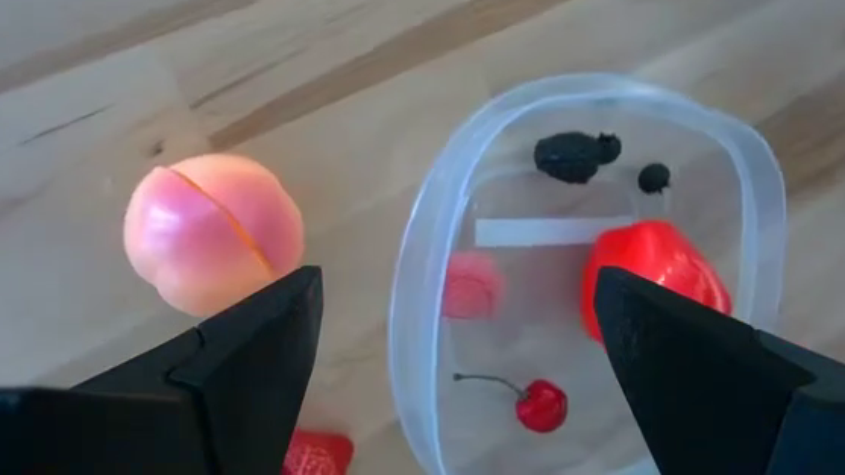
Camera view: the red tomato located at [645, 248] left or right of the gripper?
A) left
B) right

B

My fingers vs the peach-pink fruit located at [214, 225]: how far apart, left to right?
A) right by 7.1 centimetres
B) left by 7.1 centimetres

B

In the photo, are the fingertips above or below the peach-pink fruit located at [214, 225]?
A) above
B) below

B

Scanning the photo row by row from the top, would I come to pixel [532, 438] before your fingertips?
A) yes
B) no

B

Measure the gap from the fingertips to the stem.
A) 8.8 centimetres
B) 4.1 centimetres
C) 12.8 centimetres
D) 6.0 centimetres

C

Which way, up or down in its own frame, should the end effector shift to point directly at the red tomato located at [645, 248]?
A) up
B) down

B

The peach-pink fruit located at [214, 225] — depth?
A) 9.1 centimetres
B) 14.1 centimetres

B

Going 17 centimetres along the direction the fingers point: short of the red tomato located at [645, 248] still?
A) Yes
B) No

B

